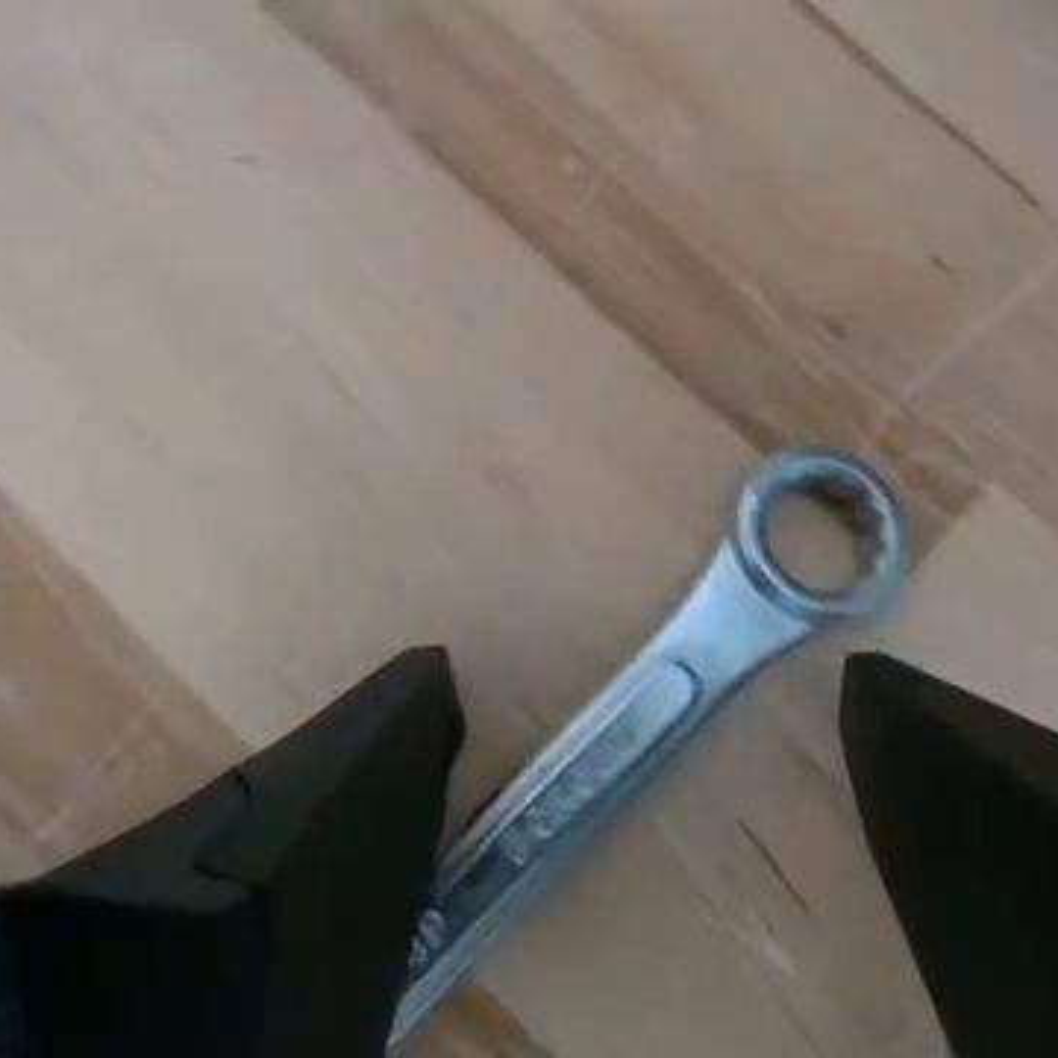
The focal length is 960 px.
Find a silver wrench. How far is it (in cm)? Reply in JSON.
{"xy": [745, 615], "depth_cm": 10.6}
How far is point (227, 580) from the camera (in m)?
0.105
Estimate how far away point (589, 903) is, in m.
0.100
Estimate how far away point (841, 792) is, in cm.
10.4
